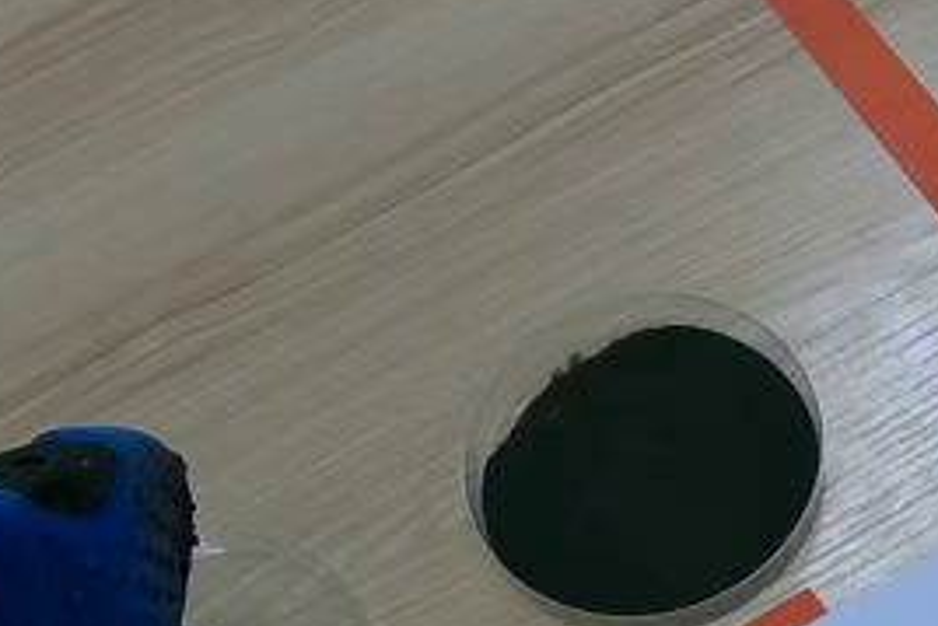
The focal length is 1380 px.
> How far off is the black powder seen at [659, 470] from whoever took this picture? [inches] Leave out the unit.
13.4
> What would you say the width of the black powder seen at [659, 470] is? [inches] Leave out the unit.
3.2
